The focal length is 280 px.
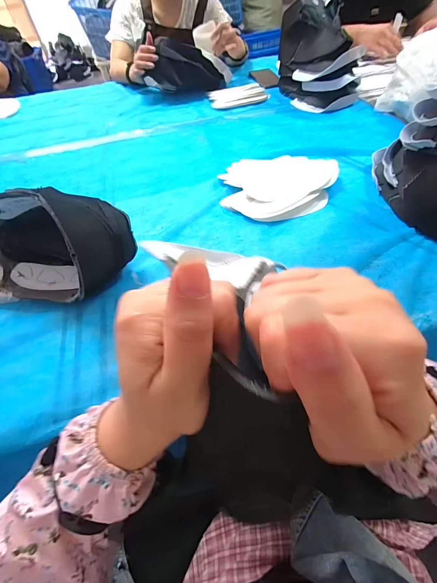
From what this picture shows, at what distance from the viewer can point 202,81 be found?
873 mm

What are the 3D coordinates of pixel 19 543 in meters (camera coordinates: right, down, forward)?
(-0.116, 0.147, 0.166)

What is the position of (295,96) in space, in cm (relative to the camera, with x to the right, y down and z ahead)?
(21.8, -54.9, 80.3)

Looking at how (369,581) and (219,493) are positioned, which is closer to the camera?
(369,581)

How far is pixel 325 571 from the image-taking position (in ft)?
0.873

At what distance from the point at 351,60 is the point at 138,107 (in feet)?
1.950

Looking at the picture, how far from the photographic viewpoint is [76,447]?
0.535 feet

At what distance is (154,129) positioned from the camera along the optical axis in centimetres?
78.5

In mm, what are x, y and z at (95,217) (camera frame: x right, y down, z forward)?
(-170, -102, 391)

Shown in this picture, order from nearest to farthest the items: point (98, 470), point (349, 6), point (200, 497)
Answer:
1. point (98, 470)
2. point (200, 497)
3. point (349, 6)

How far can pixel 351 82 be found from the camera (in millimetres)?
724

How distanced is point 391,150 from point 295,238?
27.7cm

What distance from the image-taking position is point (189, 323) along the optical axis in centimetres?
10.9

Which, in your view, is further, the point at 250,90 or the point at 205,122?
the point at 250,90

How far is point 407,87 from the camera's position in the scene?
64.7 cm

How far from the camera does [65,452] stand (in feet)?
0.528

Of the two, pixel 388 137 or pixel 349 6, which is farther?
pixel 349 6

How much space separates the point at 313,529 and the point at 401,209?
19.56 inches

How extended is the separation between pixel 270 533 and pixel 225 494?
18.0 centimetres

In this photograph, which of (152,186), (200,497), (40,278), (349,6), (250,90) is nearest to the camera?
(40,278)

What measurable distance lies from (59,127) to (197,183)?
1.732ft

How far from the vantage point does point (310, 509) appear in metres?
0.342

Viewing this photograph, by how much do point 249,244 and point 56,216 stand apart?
28.3 centimetres
